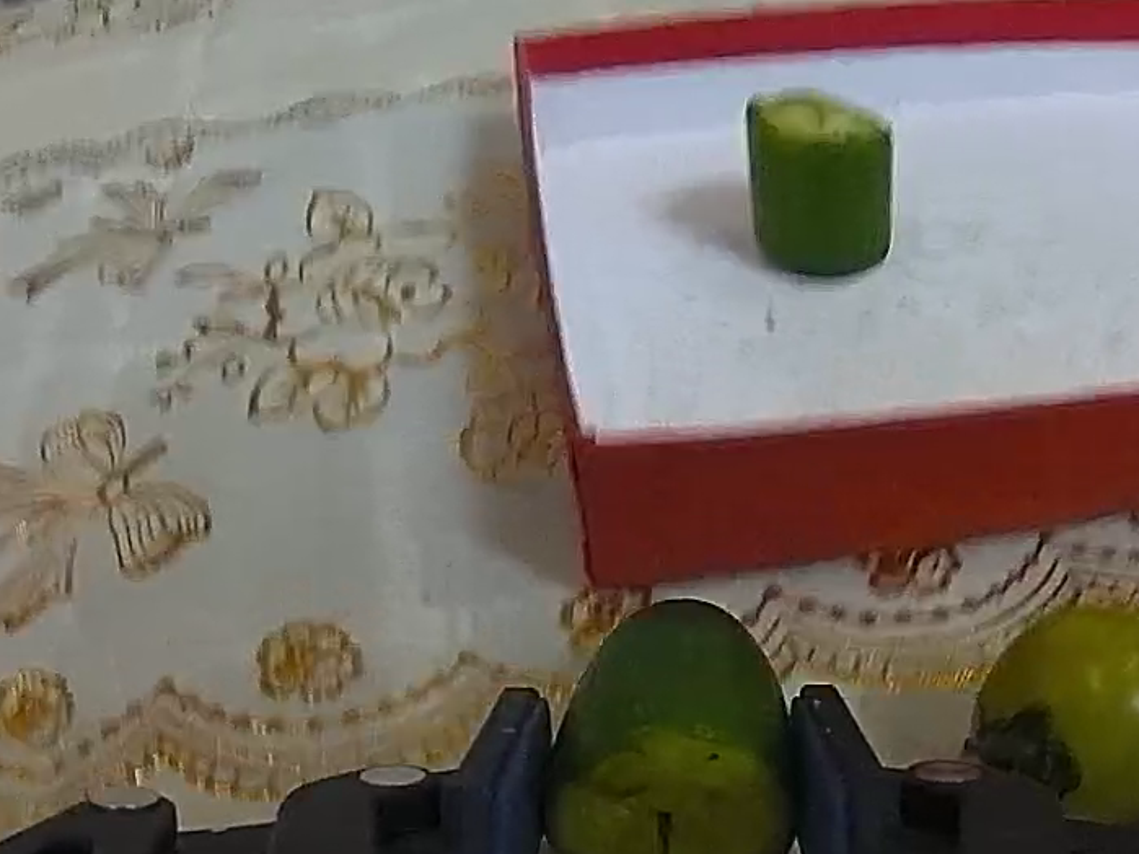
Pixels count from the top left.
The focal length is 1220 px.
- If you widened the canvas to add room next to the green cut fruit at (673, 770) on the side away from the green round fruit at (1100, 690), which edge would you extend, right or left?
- left
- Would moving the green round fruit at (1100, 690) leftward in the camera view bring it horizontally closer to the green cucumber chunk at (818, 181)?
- yes
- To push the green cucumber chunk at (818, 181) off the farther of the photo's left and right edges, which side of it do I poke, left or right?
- right
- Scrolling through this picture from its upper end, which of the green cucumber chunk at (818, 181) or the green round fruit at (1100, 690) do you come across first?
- the green cucumber chunk
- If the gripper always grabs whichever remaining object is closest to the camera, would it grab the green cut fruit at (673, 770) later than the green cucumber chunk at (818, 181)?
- no
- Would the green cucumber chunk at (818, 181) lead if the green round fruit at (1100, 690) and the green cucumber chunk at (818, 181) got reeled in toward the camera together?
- no
